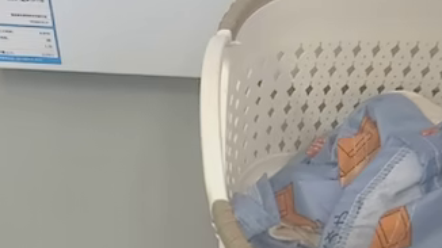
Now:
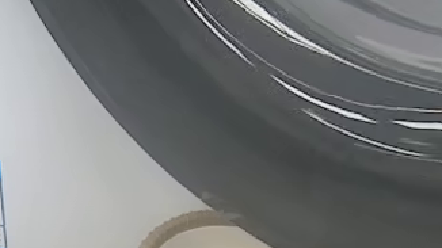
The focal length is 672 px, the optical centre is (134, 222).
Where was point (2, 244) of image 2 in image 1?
[54, 52]
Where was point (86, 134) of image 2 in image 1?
out of view
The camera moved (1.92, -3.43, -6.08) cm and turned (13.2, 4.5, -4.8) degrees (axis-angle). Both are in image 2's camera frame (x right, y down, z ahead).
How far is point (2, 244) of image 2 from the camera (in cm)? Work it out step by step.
In image 1: (54, 52)
Lens distortion: small
Without the rotation = (54, 52) rotated by (-13.2, -4.5, 4.8) degrees = (11, 201)
Disparity in y = 201 − 244 = -43 px
Pixels from centre = 201 − 222 = -21 px
Depth = (focal length × move down − pixels from centre × move ahead) ÷ disparity = (672 × (-3.43) − (-21) × (-6.08)) ÷ (-43) = (-2304.96 − 127.68) ÷ (-43) = -2432.64 ÷ (-43) = 56.6 cm
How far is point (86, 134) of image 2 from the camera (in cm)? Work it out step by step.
In image 1: out of view, so can't triangulate
Depth by eye ≈ 46.2 cm
